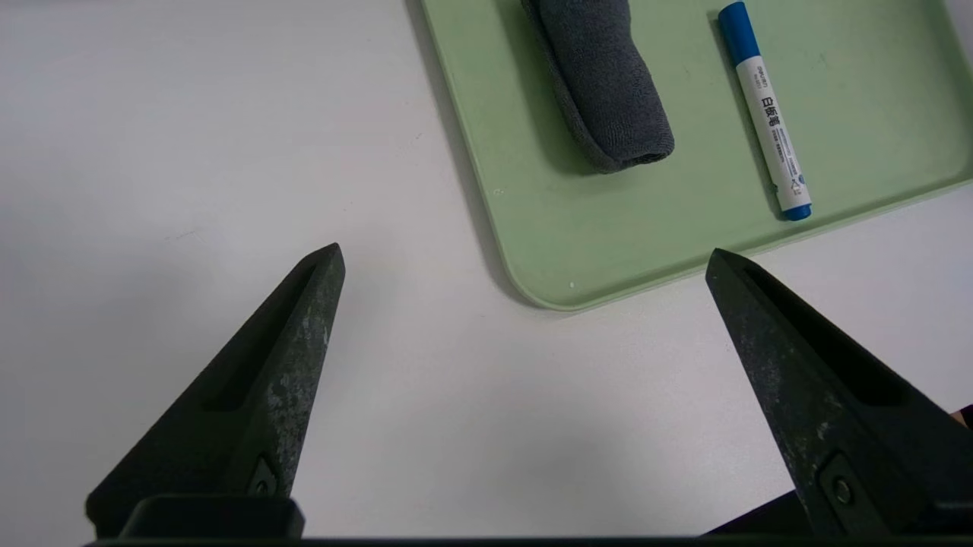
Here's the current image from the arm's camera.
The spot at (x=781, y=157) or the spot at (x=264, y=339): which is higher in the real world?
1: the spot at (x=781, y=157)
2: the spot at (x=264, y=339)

2: the spot at (x=264, y=339)

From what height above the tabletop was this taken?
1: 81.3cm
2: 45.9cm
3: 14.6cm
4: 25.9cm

4: 25.9cm

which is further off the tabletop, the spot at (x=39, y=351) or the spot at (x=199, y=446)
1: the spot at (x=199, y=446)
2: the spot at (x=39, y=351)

1: the spot at (x=199, y=446)

